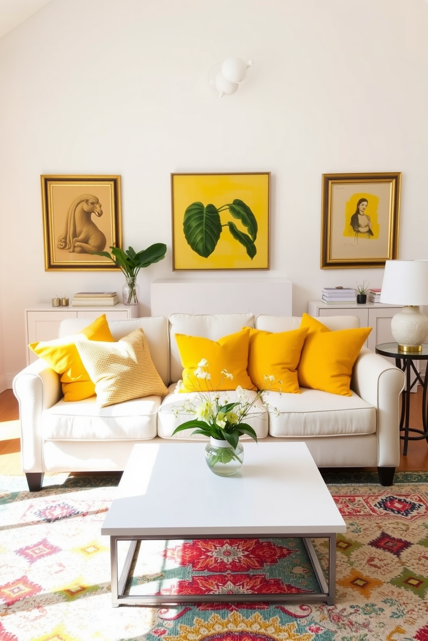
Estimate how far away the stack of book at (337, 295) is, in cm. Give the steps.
Endpoints: (321, 295), (356, 294)
Real size ≈ 30.5 cm
Size in pixels = √((356 - 321)² + (295 - 294)²) = 35 px
Focal length ≈ 590 px
Depth = focal length × real size / size in pixels = 590 × 30.5 / 35 = 514.1 cm
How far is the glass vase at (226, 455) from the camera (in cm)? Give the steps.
Endpoints: (224, 440), (224, 476)
Real size ≈ 15.0 cm
Size in pixels = 476 - 440 = 36 px
Depth = focal length × real size / size in pixels = 590 × 15.0 / 36 = 245.8 cm
